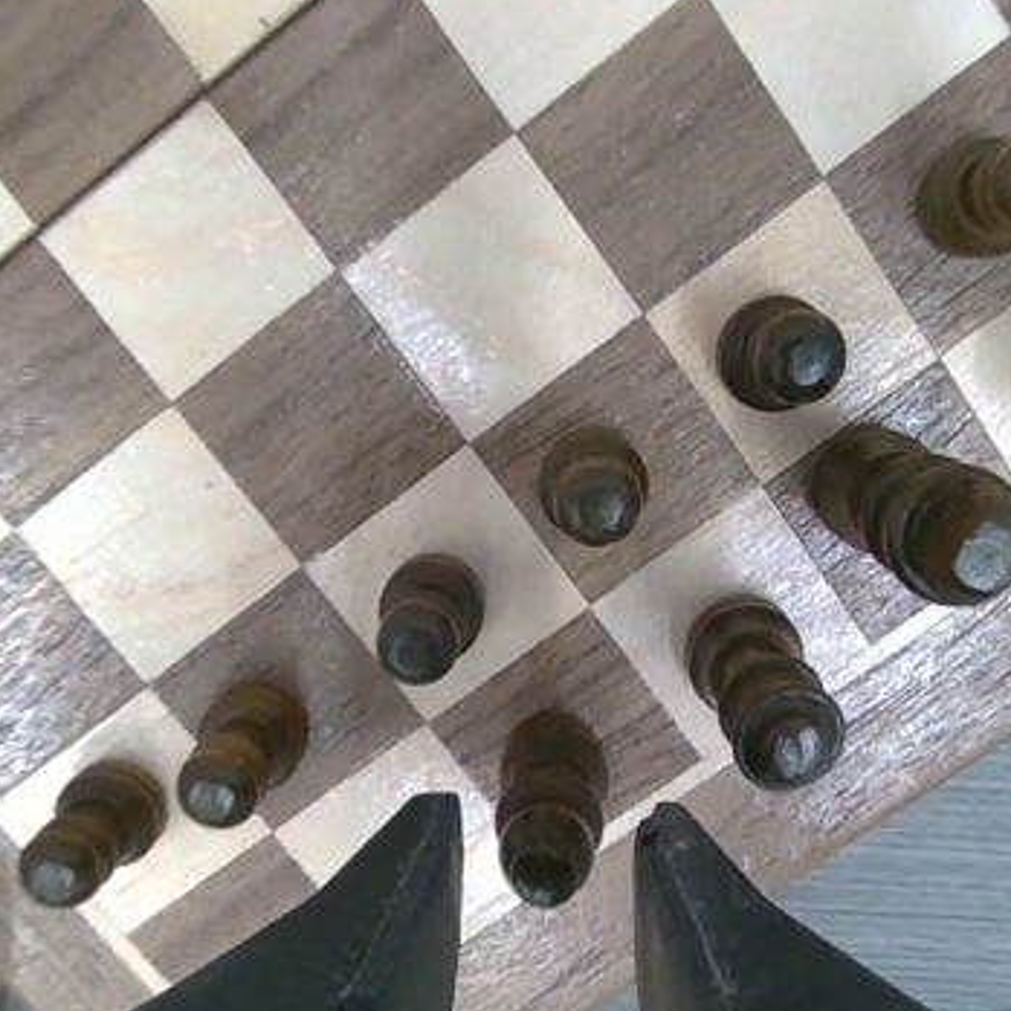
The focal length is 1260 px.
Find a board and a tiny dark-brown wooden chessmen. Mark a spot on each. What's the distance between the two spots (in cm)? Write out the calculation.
Board: pixel (21, 305), depth ≈ 17.5 cm
Tiny dark-brown wooden chessmen: pixel (250, 745), depth ≈ 17.2 cm
Gap across the image ≈ 7.0 cm
Depth gap = 17.5 - 17.2 = 0.3 cm
Straight-line distance = √(gap across the image² + depth gap²) = √(7.0² + 0.3²) = 7.0 cm
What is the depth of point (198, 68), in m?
0.167
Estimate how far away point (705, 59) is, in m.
0.167
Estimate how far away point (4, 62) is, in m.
0.167
